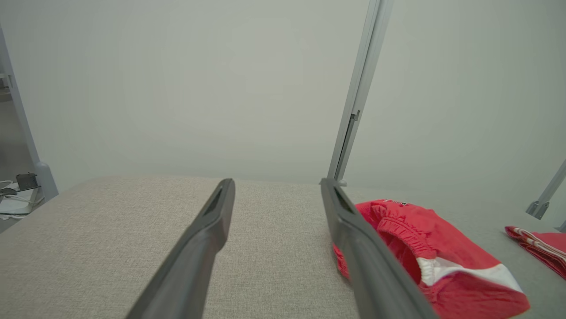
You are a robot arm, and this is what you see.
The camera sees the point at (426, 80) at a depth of 70.8 cm.
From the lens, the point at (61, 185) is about 70.4 cm away.
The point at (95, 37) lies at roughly 55.5 cm from the camera.
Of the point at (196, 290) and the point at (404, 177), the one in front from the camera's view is the point at (196, 290).
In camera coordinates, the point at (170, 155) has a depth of 70.3 cm.
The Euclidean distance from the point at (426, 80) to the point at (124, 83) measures 92.9 cm.
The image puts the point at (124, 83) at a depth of 60.8 cm.
